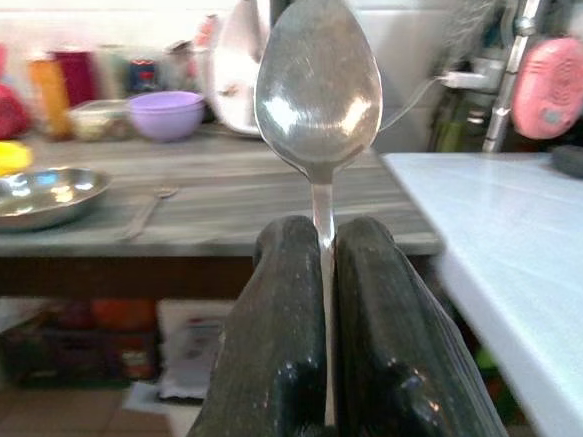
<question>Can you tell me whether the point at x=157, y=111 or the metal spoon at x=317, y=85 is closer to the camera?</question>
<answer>the metal spoon at x=317, y=85</answer>
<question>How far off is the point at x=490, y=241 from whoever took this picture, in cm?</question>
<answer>42 cm</answer>
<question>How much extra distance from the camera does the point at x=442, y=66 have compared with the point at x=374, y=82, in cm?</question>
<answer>75 cm</answer>
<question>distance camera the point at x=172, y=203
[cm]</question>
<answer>51 cm</answer>
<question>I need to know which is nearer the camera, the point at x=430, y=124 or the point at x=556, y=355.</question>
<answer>the point at x=556, y=355</answer>
